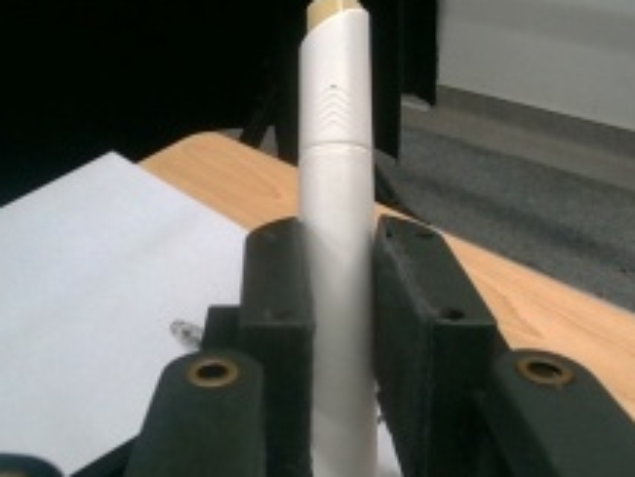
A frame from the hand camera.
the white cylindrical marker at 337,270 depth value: 90mm
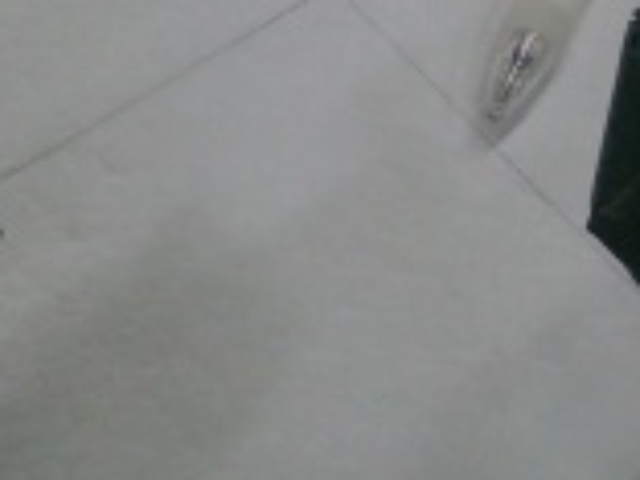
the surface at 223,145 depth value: 146mm
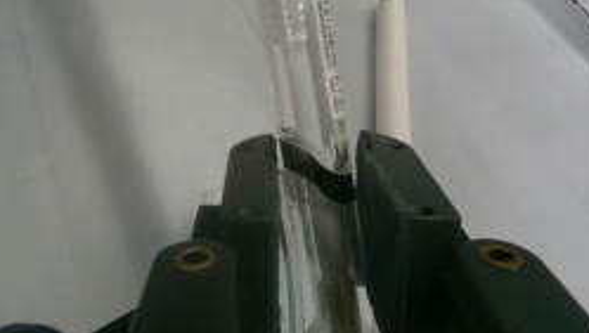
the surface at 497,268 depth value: 70mm
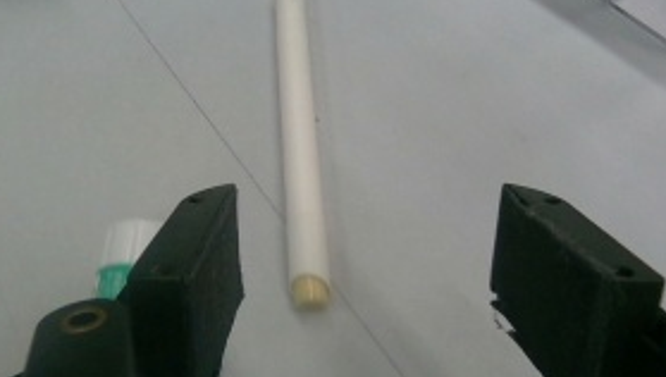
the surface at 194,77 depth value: 214mm
